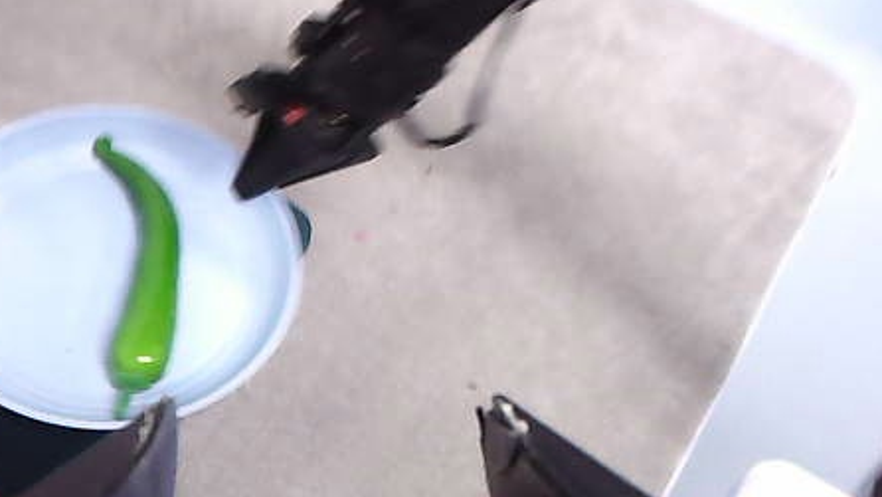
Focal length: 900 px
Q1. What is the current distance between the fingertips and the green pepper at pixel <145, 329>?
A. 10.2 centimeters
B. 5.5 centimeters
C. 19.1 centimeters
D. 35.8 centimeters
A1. D

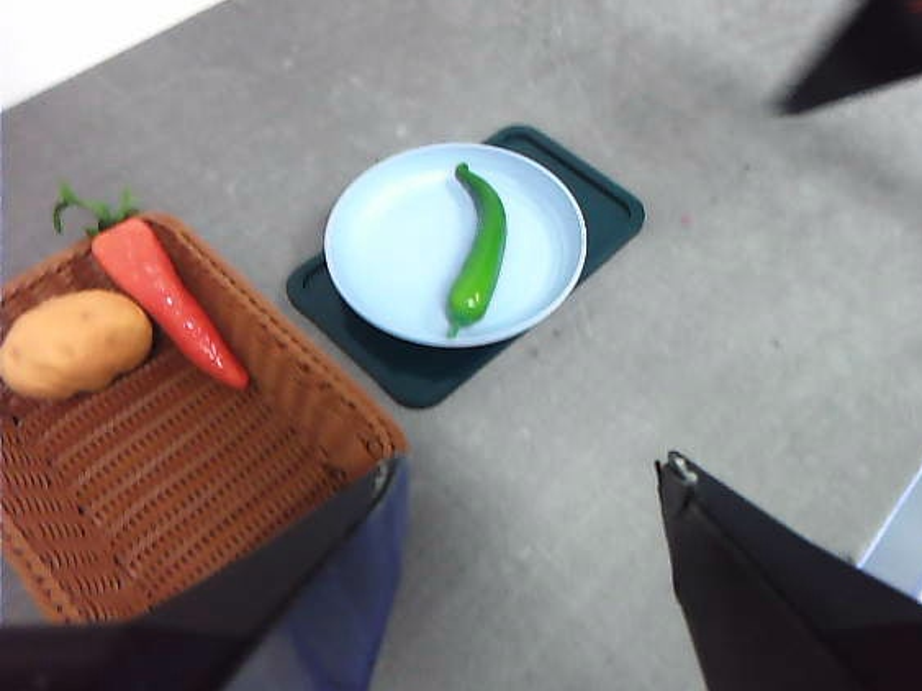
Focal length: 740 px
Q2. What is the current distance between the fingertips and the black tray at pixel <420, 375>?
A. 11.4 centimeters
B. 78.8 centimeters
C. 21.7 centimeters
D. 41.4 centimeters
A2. D

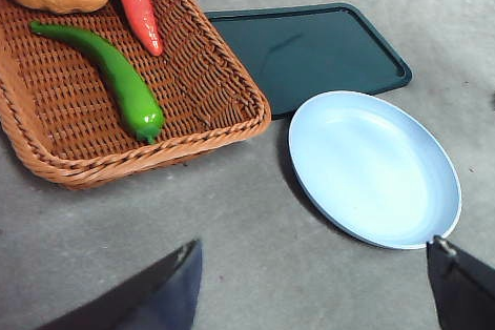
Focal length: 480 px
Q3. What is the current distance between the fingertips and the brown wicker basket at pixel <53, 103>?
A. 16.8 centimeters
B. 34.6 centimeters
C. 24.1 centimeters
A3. B

